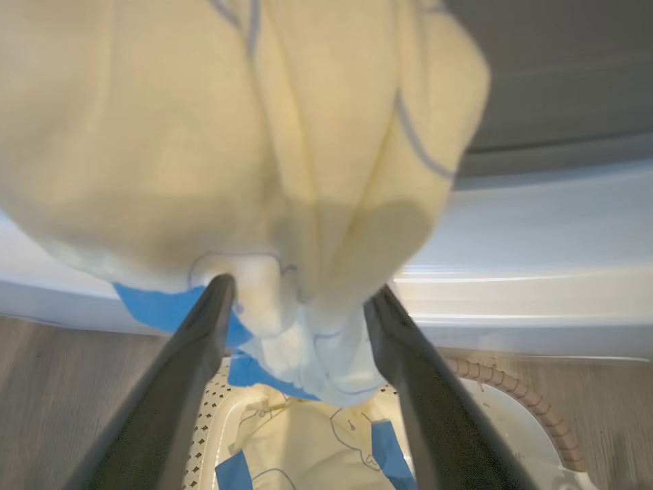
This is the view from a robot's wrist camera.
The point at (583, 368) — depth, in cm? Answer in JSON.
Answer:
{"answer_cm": 37.2}
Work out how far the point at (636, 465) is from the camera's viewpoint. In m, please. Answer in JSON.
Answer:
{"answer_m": 0.342}
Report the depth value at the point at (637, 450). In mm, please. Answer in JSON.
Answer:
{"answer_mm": 346}
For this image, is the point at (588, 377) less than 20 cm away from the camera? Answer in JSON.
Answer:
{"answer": false}
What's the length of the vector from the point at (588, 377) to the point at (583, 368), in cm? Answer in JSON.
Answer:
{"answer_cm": 1.0}
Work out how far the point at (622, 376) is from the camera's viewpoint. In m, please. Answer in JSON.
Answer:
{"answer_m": 0.370}
